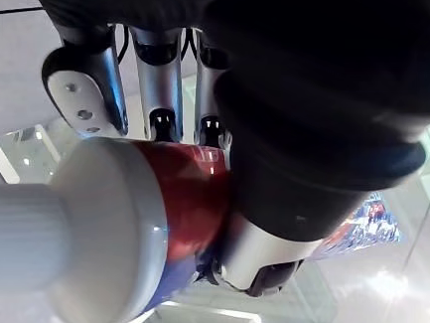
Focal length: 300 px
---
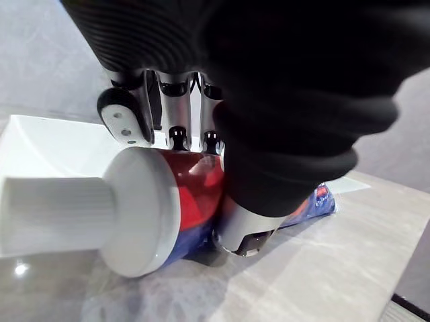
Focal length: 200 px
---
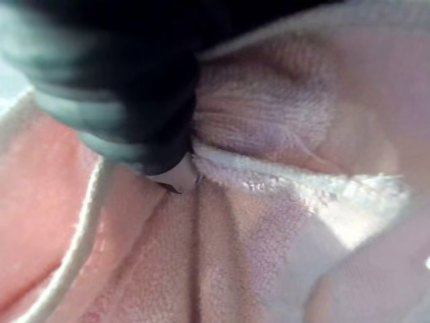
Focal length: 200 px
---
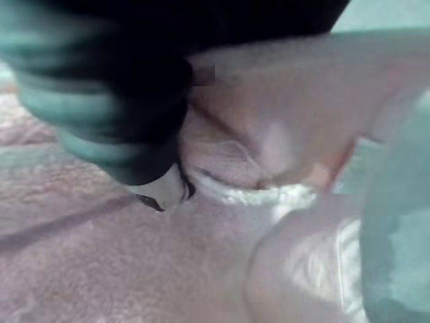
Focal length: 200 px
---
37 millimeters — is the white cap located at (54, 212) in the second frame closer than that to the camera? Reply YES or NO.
NO
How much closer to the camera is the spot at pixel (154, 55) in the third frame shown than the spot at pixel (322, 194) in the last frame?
72 millimeters
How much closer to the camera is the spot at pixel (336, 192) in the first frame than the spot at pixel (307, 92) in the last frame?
34 millimeters
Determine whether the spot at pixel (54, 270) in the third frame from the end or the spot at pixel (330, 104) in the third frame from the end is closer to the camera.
The spot at pixel (330, 104) in the third frame from the end
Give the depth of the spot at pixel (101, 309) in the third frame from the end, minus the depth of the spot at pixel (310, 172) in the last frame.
-45 millimeters
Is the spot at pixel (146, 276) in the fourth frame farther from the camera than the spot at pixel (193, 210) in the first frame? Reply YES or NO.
YES
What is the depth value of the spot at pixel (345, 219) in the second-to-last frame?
89 millimeters
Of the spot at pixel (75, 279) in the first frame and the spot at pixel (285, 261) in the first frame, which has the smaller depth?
The spot at pixel (75, 279) in the first frame
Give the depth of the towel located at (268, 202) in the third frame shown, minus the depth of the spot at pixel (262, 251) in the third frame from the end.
-23 millimeters
